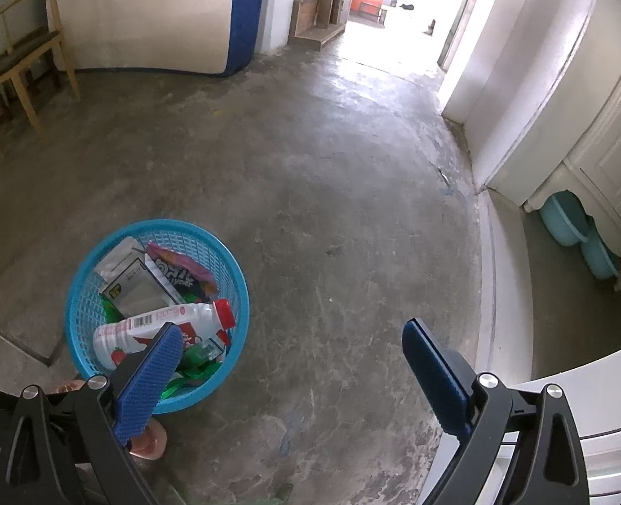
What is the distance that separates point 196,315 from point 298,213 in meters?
0.367

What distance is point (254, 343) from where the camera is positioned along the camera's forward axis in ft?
1.515

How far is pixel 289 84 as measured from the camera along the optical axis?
902 mm

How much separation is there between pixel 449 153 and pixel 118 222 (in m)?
1.020

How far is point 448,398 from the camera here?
0.073 meters

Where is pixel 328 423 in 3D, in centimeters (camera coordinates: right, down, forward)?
(3.6, 29.6, 41.3)

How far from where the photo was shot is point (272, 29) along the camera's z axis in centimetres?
94.9

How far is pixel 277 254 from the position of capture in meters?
0.554

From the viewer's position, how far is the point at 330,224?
23.94 inches

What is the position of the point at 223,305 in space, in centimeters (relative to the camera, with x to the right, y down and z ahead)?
(-10.5, 6.4, 31.9)

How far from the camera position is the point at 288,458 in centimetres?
37.2

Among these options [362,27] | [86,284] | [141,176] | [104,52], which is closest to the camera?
[86,284]

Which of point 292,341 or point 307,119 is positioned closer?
point 292,341

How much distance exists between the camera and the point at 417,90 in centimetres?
106.4

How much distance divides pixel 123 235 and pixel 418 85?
1375 millimetres

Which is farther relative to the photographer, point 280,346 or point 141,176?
point 141,176

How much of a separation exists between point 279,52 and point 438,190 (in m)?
0.994
